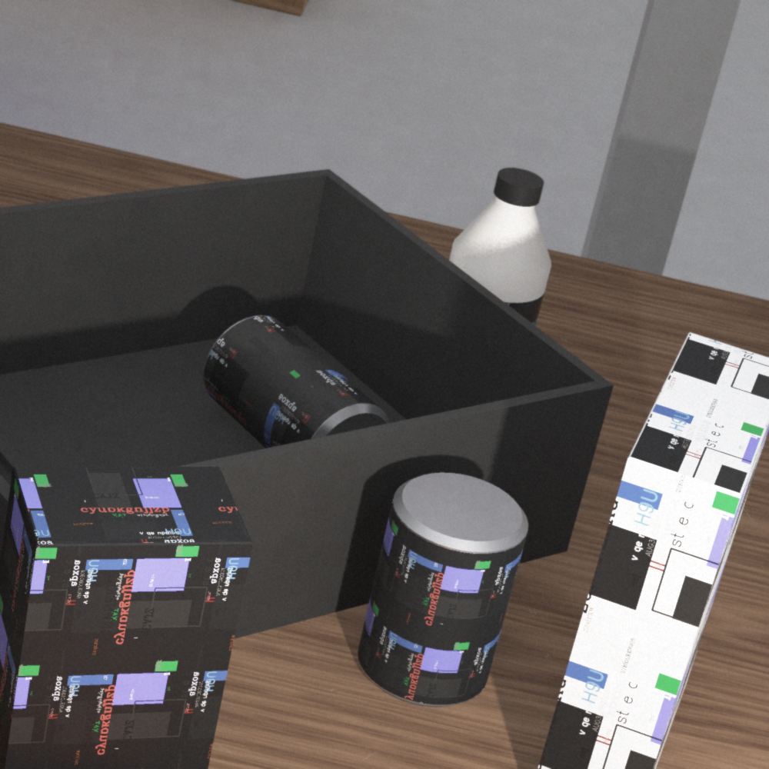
<question>does the can @ column 282, row 386 exceed 0.59 m in distance from the camera</question>
<answer>Yes.</answer>
<question>What's the depth to the spot at pixel column 756, row 507 (metres)?</question>
<answer>1.48 m.</answer>
<question>Is the spot at pixel column 497, row 515 in excess of 2 m from the lens?</question>
<answer>No.</answer>
<question>Need to know if the spot at pixel column 185, row 750 is further from the camera than the spot at pixel column 474, row 103.</question>
<answer>No.</answer>
<question>how far is the spot at pixel column 346, row 514 from the can @ column 282, row 386 in real life
I need it in metres.</question>
<answer>0.15 m.</answer>
<question>distance from camera to the spot at pixel column 346, row 514 (metres)?</question>
<answer>1.24 m.</answer>
<question>So how far is the spot at pixel column 328, row 570 from the spot at pixel column 185, row 750 (metres)?</question>
<answer>0.20 m.</answer>
